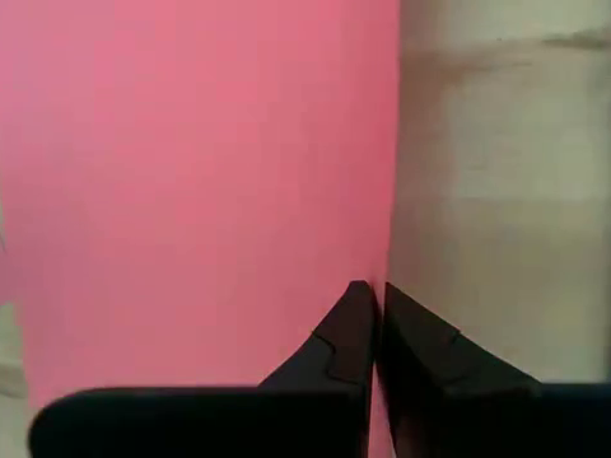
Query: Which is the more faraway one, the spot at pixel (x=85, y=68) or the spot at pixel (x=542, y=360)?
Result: spot at pixel (x=85, y=68)
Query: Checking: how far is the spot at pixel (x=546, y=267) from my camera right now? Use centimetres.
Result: 11.1
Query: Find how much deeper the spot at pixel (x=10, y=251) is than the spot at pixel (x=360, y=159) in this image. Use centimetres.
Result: 8.7
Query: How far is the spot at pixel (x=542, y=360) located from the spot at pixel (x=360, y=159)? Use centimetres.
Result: 8.2
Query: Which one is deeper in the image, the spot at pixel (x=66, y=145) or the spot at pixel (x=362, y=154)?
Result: spot at pixel (x=66, y=145)
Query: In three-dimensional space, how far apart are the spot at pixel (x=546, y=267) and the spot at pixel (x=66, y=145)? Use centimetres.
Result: 20.3
